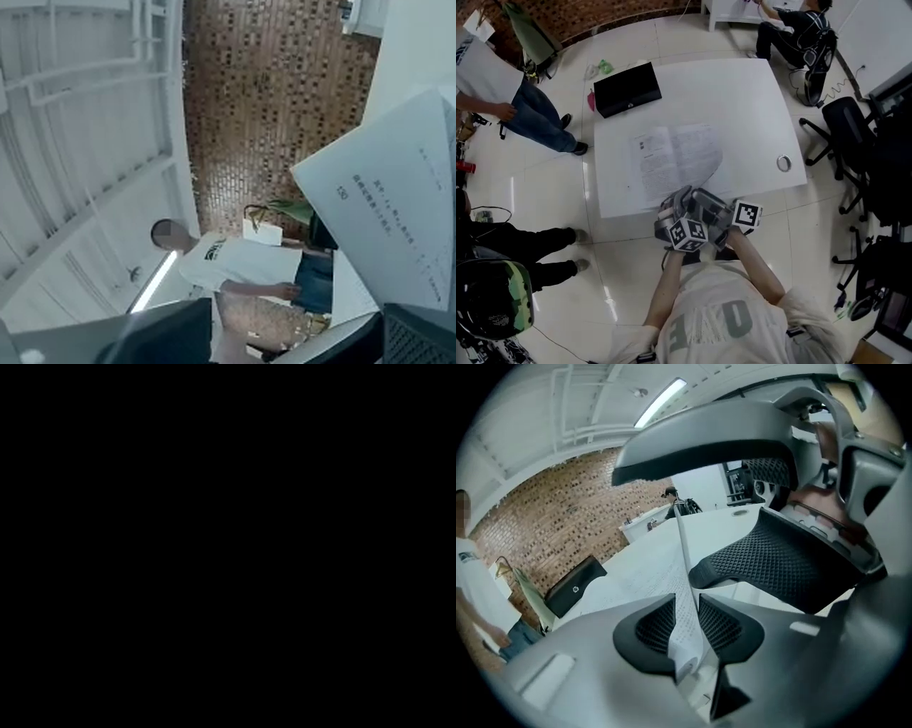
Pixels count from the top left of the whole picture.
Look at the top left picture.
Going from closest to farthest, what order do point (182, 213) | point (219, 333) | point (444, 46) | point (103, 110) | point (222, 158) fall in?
1. point (444, 46)
2. point (103, 110)
3. point (222, 158)
4. point (182, 213)
5. point (219, 333)

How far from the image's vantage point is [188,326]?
0.067 metres

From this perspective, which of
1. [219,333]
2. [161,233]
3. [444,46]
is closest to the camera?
[444,46]

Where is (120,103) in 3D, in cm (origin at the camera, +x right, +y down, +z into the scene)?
(-115.0, -81.5, 223.3)

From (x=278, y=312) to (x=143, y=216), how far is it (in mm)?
3406

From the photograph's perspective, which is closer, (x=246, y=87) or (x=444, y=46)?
(x=444, y=46)

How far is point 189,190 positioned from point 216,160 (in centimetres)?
70.8

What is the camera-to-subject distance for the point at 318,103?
1.889m

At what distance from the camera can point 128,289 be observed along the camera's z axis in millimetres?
2717

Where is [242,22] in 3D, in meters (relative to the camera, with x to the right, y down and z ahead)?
(0.048, -1.534, 1.842)

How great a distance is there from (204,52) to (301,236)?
8.294ft

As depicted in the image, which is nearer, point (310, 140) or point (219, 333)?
point (310, 140)

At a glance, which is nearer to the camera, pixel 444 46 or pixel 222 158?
pixel 444 46

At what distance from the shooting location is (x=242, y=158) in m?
2.552

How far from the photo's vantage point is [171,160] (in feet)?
9.627

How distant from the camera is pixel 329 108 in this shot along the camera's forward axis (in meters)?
1.858

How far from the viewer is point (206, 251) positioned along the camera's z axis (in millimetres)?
1304

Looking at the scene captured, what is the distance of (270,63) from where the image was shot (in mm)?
1920

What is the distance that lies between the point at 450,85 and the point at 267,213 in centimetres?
274.4

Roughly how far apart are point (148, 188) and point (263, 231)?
1617mm

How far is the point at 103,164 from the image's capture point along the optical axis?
2.222 meters

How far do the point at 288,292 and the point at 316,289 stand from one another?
16.3cm

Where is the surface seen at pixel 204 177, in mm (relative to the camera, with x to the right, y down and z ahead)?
(-319, -66, 2924)
